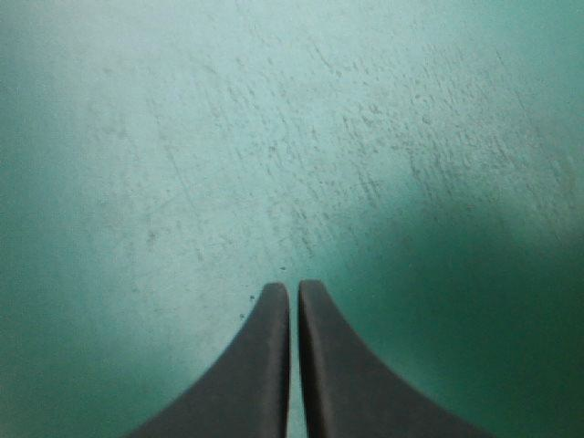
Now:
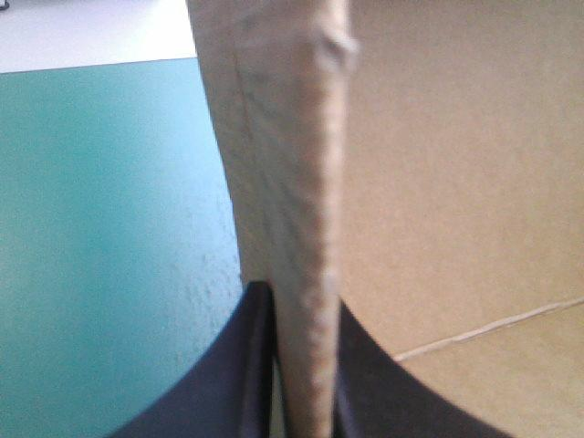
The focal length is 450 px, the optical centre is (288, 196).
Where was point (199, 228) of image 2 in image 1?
[248, 36]
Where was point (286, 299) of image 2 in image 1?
moved
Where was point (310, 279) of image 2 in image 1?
moved
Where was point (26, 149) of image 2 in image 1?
out of view
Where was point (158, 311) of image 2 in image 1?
[230, 116]
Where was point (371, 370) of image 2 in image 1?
on the gripper
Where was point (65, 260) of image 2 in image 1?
[113, 66]
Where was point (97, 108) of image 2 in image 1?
out of view
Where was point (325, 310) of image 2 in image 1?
moved
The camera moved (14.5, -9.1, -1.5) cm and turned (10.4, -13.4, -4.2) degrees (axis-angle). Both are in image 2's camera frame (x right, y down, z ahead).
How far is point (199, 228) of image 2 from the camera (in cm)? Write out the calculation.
Match in image 1: (248, 36)
Lens distortion: small
With the camera's turn undone = (248, 36) rotated by (-10.4, 13.4, 4.2) degrees = (362, 124)
Disparity in x = 362 - 199 = 163 px
Pixels from centre = 362 - 288 = 74 px
Depth = (focal length · move right - pixels from centre · move ahead) / disparity = (450 · 14.5 - 74 · (-1.5)) / 163 = (6525 - (-111)) / 163 = 6636 / 163 = 40.7 cm
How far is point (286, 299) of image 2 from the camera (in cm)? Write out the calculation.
Match in image 1: it moved, so can't triangulate
Depth ≈ 10.1 cm
